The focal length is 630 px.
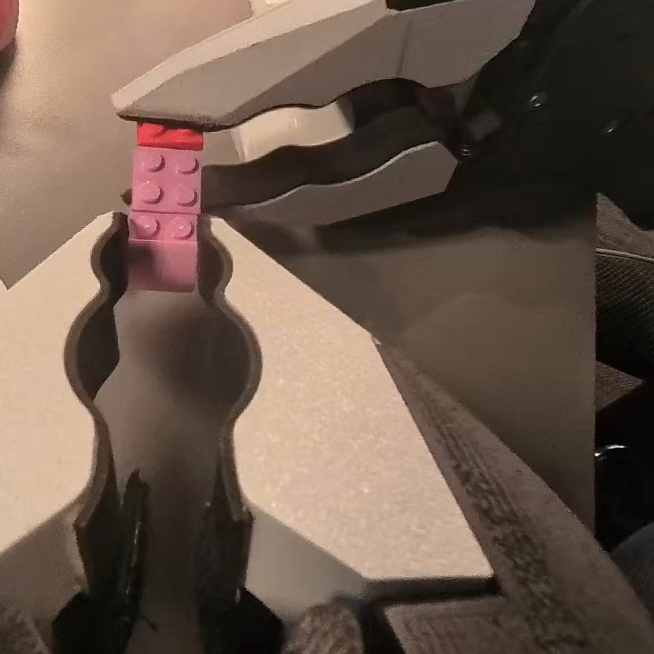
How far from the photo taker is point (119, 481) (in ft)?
0.50

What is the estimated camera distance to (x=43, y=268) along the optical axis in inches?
4.05

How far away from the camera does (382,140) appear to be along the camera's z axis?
190 millimetres

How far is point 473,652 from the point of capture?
0.214 ft

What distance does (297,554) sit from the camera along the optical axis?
0.231ft

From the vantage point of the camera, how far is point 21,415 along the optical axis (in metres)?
0.08

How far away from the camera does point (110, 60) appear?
8.64 inches
